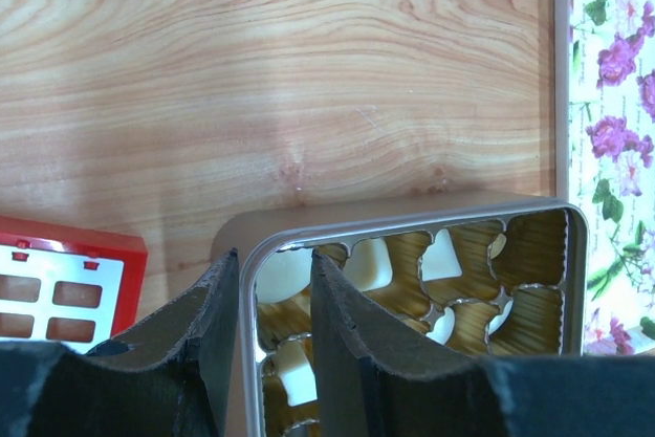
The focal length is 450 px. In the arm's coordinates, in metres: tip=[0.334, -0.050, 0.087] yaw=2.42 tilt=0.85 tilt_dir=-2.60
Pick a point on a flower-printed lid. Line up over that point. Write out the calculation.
Flower-printed lid: at (641, 2)
Spot straight below the gripper: (252, 248)
Offset right in the image ≈ 0.278 m
Offset up in the image ≈ 0.142 m
Image right, in the arm's axes = (cos(yaw), sin(yaw)) = (cos(2.42), sin(2.42)) = (-0.751, 0.661)
Image up, in the arm's axes = (-sin(yaw), cos(yaw)) = (-0.661, -0.751)
Move = offset right * image right + offset up * image up = 0.278 * (-0.751, 0.661) + 0.142 * (-0.661, -0.751) = (-0.303, 0.077) m
Goal = tip + move = (0.334, -0.050) + (-0.303, 0.077) = (0.031, 0.027) m
Length of the move = sqrt((-0.303)^2 + 0.077^2) = 0.313 m
Already lined up (within 0.02 m)? 0.313 >= 0.02, so no
